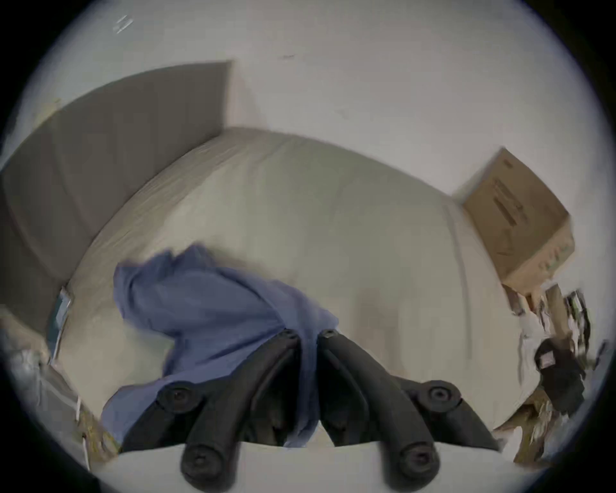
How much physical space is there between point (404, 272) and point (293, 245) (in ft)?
0.900

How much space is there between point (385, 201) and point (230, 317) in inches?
23.14

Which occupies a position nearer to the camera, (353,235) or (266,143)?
(353,235)

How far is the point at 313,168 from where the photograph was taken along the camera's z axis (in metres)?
0.625

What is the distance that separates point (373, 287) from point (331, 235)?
15.6cm

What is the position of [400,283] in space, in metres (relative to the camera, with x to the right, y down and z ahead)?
(0.213, 0.084, 0.383)

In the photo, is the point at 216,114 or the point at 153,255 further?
the point at 216,114

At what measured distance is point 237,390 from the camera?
4.8 centimetres

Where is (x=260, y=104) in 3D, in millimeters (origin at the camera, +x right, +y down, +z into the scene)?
(-234, -706, 700)

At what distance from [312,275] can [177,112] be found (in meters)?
0.708

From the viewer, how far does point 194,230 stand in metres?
0.354

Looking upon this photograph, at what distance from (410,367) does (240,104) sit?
3.865ft

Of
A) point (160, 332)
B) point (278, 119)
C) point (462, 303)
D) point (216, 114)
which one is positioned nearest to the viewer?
point (160, 332)

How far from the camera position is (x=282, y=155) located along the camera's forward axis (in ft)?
2.124

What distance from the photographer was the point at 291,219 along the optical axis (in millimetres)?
434

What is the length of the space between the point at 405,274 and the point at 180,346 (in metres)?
0.478

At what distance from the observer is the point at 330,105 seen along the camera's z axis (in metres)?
0.677

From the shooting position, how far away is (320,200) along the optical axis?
50.7 centimetres

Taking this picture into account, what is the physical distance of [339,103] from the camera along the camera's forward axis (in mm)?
662

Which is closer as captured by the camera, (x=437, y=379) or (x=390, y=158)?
(x=437, y=379)

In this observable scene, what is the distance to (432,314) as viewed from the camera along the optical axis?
347 millimetres

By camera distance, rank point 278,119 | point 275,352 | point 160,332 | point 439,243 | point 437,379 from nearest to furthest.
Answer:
point 275,352
point 160,332
point 437,379
point 439,243
point 278,119

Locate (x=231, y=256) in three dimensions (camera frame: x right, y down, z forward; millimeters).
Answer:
(-151, 17, 338)
